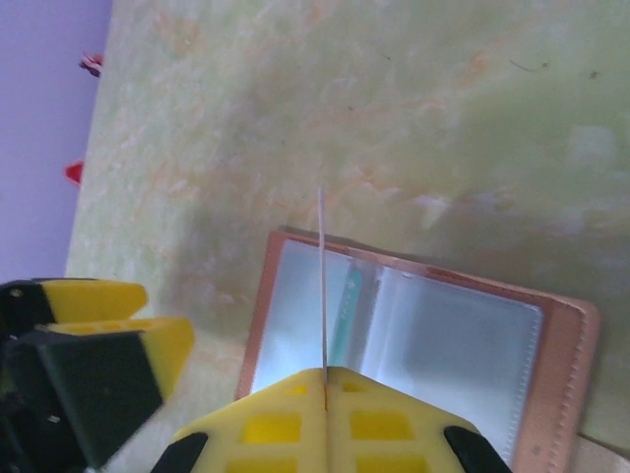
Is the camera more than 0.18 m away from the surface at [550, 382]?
no
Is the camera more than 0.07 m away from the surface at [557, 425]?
yes
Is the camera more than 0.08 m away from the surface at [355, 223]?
yes
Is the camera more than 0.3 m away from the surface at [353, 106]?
no
